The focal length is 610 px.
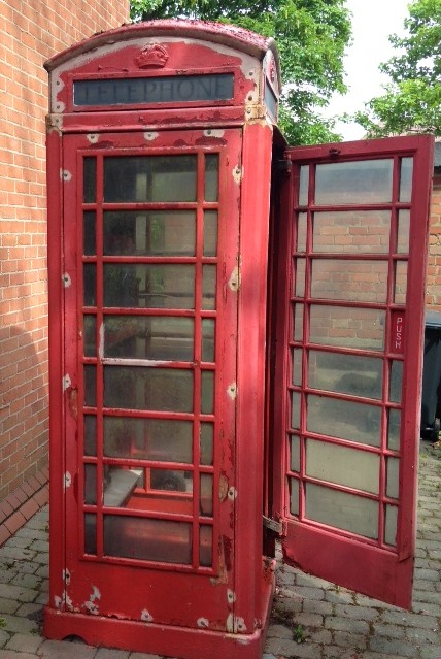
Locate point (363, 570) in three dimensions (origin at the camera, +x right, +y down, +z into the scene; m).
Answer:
(0.77, 1.31, 3.32)

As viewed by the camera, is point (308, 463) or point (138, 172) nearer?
point (138, 172)

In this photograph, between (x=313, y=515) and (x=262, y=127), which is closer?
(x=262, y=127)

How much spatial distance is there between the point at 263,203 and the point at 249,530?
1.60m

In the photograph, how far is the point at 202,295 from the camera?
2.96 meters

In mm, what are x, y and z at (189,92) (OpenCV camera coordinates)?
(-147, -1108, 2865)

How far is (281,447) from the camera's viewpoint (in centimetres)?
359

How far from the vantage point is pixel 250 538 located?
305 cm

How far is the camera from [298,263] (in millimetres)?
3469

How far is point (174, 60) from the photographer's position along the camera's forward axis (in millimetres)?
2850

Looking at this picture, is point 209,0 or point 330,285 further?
point 209,0

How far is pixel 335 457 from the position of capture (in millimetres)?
3447

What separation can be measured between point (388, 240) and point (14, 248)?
3.03 metres

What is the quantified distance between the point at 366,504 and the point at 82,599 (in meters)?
1.61

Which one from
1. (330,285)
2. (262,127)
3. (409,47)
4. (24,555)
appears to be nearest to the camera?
(262,127)

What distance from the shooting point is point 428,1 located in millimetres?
20297

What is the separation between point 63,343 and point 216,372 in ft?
2.66

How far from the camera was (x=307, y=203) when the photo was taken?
3381 mm

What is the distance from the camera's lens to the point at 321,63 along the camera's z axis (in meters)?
17.3

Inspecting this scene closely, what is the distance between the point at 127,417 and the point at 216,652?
4.19 feet

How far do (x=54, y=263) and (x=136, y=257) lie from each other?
0.44 metres

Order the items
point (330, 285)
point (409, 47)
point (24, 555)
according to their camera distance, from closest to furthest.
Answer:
point (330, 285)
point (24, 555)
point (409, 47)

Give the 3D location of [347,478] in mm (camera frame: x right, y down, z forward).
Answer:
(708, 826, 3410)
